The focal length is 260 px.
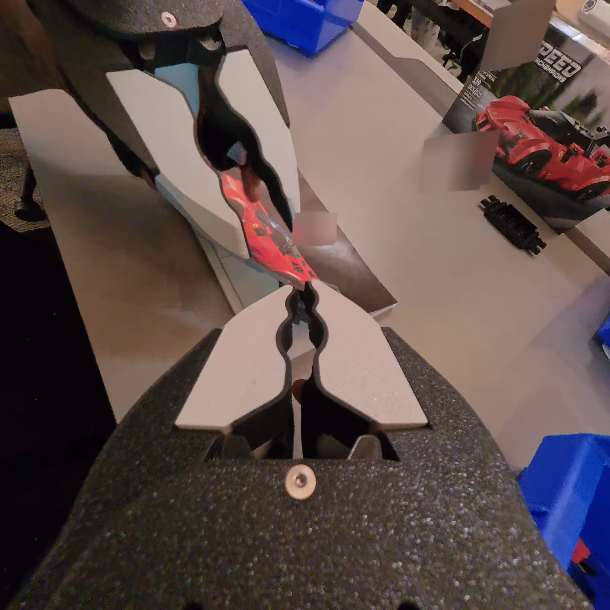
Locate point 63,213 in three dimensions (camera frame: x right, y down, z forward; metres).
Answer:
(-0.172, -0.065, 0.182)

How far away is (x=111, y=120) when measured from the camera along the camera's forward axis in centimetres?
10.5

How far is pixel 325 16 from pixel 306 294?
449mm

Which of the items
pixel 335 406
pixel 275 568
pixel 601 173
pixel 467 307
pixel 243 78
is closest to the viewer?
pixel 275 568

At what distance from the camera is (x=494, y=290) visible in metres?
0.27

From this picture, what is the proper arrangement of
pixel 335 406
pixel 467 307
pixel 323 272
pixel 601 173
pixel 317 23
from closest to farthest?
pixel 335 406 → pixel 323 272 → pixel 467 307 → pixel 601 173 → pixel 317 23

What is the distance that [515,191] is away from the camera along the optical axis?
39.1 cm

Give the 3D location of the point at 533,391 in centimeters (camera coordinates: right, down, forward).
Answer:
(20.2, 7.7, 22.6)

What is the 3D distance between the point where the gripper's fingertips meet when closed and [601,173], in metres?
0.43

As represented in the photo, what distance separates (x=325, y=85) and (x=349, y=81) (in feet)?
0.20

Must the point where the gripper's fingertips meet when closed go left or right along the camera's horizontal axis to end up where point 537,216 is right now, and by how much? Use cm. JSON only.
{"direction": "right", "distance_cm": 34.4}

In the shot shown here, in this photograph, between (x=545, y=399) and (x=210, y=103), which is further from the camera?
(x=545, y=399)

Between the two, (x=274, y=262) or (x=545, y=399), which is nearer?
(x=274, y=262)

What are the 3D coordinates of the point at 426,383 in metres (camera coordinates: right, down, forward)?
(0.035, 0.023, 0.074)

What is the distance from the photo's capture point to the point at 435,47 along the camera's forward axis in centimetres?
223.9

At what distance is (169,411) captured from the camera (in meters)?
0.07

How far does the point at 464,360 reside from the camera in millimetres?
221

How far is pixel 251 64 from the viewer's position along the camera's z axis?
13.4cm

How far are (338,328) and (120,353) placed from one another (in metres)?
0.14

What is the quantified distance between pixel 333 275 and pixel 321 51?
17.91 inches

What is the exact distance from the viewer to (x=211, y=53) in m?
0.12

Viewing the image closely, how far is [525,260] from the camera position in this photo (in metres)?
0.32

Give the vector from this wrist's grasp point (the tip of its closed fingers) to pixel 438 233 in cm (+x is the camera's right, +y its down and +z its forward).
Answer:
(15.4, -7.2, 14.9)

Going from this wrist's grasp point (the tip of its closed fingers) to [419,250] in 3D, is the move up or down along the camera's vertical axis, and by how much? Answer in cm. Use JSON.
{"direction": "up", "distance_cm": 4.8}

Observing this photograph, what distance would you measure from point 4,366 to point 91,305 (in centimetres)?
7.4

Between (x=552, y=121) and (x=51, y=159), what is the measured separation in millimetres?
547

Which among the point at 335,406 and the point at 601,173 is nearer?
the point at 335,406
